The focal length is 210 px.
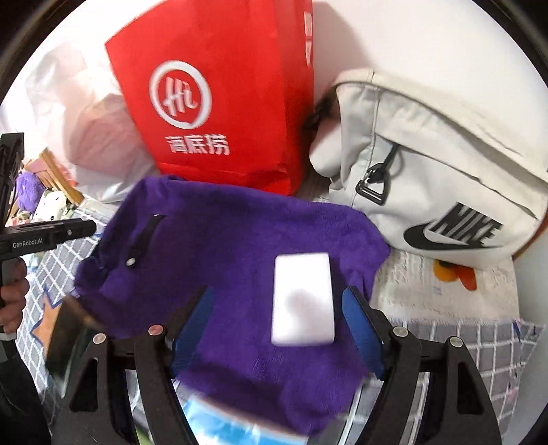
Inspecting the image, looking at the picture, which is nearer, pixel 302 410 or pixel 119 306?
pixel 302 410

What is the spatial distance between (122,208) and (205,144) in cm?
16.8

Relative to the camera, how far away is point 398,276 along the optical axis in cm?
20.8

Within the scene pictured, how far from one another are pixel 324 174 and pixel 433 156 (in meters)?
0.12

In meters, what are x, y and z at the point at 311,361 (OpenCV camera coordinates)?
(0.029, 0.113, 0.158)

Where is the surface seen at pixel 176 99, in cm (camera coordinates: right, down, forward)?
(-10.8, -14.2, 17.1)

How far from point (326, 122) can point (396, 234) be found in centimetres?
14.9

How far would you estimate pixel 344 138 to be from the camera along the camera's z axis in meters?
0.18

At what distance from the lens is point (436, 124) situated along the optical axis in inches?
4.82

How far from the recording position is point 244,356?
0.17 meters

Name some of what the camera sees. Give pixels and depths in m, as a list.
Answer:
- orange toy [455, 274]: 0.197 m
- strap [141, 239]: 0.253 m
- white Nike bag [439, 177]: 0.142 m
- white sponge [303, 297]: 0.169 m

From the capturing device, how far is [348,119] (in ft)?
0.54

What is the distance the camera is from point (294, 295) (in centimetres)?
17.1

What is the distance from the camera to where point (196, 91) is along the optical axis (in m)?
0.16

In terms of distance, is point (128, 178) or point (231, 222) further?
point (128, 178)

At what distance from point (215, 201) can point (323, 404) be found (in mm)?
250

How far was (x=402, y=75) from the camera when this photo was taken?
0.17 metres

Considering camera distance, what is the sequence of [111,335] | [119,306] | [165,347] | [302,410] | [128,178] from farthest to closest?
[128,178]
[119,306]
[111,335]
[302,410]
[165,347]
